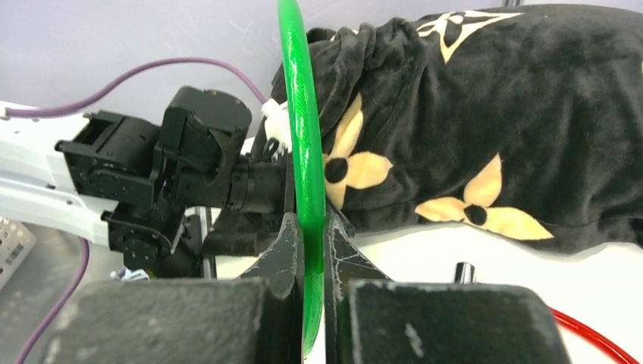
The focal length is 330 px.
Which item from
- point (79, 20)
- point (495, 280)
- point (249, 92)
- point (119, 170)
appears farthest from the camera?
point (249, 92)

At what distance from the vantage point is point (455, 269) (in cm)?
39.4

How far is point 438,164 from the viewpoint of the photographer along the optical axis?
0.398 m

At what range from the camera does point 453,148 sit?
1.265 ft

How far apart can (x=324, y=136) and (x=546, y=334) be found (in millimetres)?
378

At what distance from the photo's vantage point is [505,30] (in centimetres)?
39.3

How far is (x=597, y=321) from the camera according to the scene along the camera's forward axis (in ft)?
1.123

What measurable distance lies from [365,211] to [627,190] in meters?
0.286

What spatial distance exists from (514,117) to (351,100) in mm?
183

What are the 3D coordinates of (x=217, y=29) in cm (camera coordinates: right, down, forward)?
(-17.9, -27.1, 57.4)

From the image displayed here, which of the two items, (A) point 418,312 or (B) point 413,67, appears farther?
(B) point 413,67

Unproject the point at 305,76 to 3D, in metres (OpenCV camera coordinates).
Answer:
(-0.005, -0.042, 0.129)

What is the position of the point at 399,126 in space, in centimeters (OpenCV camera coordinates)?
(9.3, -6.6, 38.1)

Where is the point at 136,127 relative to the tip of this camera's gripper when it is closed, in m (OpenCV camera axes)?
(-0.173, -0.069, 0.161)

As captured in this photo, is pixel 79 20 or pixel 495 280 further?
pixel 79 20

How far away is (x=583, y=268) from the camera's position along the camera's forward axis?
0.384m

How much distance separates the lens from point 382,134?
0.384 metres

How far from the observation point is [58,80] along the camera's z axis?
1.802ft

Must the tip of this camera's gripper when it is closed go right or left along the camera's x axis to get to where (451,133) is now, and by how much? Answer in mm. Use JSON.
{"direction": "right", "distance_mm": 155}

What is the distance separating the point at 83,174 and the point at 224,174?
0.123 meters

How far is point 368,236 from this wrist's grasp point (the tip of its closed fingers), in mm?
329

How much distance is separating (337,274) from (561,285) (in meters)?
0.412

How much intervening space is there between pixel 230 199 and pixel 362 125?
0.175m

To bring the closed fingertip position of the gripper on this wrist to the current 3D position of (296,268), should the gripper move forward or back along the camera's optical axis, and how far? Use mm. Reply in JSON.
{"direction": "back", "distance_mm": 64}

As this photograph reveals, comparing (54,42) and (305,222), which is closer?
(305,222)

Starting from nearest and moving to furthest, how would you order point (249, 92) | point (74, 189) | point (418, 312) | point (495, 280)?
point (418, 312) → point (74, 189) → point (495, 280) → point (249, 92)

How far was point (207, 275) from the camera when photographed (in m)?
0.455
